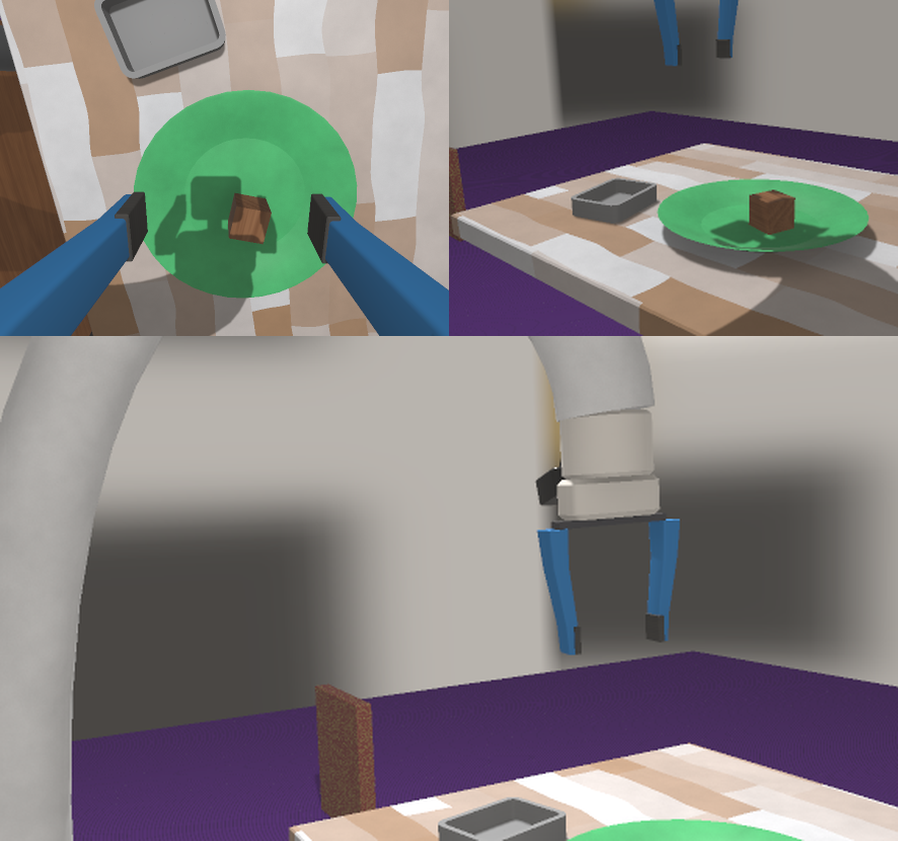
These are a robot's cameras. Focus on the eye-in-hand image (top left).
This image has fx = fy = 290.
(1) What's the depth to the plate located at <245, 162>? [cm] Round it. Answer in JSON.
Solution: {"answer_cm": 31}
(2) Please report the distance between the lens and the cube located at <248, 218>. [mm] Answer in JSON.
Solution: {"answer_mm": 294}
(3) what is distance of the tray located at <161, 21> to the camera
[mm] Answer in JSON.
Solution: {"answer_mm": 273}
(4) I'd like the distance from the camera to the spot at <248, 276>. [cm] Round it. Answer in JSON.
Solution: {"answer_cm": 34}
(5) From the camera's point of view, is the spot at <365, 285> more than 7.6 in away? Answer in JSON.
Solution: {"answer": false}
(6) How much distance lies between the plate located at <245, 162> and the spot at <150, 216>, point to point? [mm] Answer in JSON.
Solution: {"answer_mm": 119}
